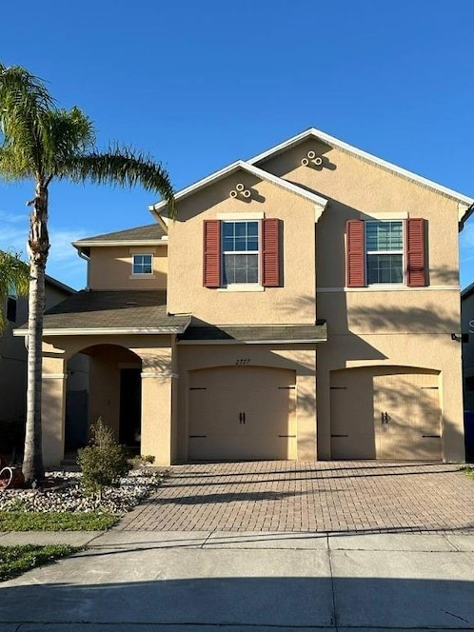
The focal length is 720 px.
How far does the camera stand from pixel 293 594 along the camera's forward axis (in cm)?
707

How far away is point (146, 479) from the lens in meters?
14.3

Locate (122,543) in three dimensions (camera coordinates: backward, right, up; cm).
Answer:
(-919, -148, -292)

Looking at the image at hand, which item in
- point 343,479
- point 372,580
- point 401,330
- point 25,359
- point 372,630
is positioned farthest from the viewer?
point 25,359

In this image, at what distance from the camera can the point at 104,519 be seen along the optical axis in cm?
1059

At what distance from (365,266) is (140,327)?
231 inches

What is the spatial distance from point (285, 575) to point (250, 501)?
173 inches

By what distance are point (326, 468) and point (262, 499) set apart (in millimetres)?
4090

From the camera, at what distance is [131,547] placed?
893 centimetres

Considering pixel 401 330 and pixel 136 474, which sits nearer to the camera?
pixel 136 474

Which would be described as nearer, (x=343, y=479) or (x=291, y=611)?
(x=291, y=611)

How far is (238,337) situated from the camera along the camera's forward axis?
56.4ft

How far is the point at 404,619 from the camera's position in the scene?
643 centimetres

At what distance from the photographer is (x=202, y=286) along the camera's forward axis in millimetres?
17876

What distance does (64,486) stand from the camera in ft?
43.1

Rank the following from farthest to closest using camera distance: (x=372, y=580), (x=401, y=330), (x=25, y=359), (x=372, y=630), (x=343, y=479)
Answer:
(x=25, y=359) > (x=401, y=330) > (x=343, y=479) > (x=372, y=580) > (x=372, y=630)

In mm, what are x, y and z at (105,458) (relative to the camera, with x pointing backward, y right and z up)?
(-11933, -2199, -2375)

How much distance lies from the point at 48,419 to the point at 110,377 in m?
3.94

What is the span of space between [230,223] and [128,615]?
1260 centimetres

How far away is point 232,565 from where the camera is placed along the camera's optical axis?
8.03 meters

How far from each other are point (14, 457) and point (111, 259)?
19.9 ft

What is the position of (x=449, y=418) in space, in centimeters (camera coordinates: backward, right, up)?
(-1747, 521, -250)
